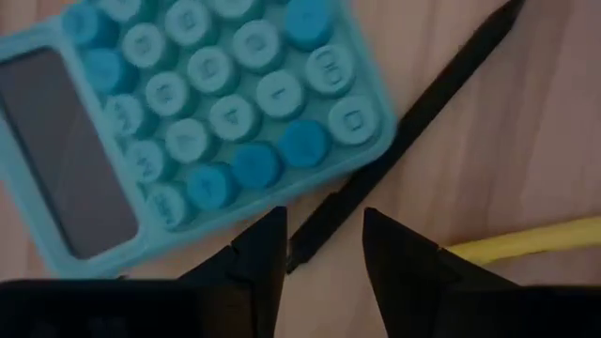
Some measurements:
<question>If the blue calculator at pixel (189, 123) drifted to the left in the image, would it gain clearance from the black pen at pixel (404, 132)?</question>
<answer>yes</answer>
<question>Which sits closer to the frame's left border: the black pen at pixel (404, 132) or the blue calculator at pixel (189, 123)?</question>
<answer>the blue calculator</answer>
